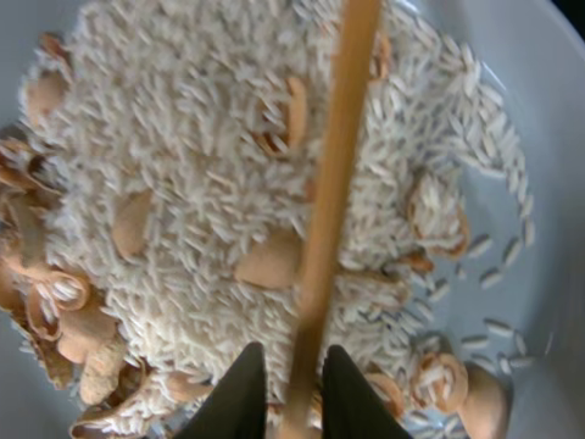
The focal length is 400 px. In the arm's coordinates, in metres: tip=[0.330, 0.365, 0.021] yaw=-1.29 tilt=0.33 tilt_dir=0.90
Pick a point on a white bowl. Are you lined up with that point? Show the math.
White bowl: at (577, 294)
Spot straight below the gripper: (293, 347)
Gap right in the image ≈ 0.067 m
Gap up in the image ≈ 0.017 m
Image right, in the arm's axes = (cos(yaw), sin(yaw)) = (cos(-1.29), sin(-1.29)) = (0.277, -0.961)
Image up, in the arm's axes = (-sin(yaw), cos(yaw)) = (0.961, 0.277)
Move = gap right × image right + gap up × image up = 0.067 × (0.277, -0.961) + 0.017 × (0.961, 0.277) = (0.035, -0.060) m
New position = tip + move = (0.330, 0.365) + (0.035, -0.060) = (0.365, 0.305) m
Distance to move = √(0.035² + (-0.060)²) = 0.069 m
Lined up (within 0.02 m)? 0.069 ≥ 0.02, so no
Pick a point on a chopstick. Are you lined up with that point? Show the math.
Chopstick: at (357, 23)
Spot straight below the gripper: (293, 347)
Gap right in the image ≈ 0.014 m
Gap up in the image ≈ 0.079 m
Image right, in the arm's axes = (cos(yaw), sin(yaw)) = (cos(-1.29), sin(-1.29)) = (0.277, -0.961)
Image up, in the arm's axes = (-sin(yaw), cos(yaw)) = (0.961, 0.277)
Move = gap right × image right + gap up × image up = 0.014 × (0.277, -0.961) + 0.079 × (0.961, 0.277) = (0.080, 0.008) m
New position = tip + move = (0.330, 0.365) + (0.080, 0.008) = (0.410, 0.373) m
Distance to move = √(0.080² + 0.008²) = 0.080 m
Lined up (within 0.02 m)? 0.080 ≥ 0.02, so no
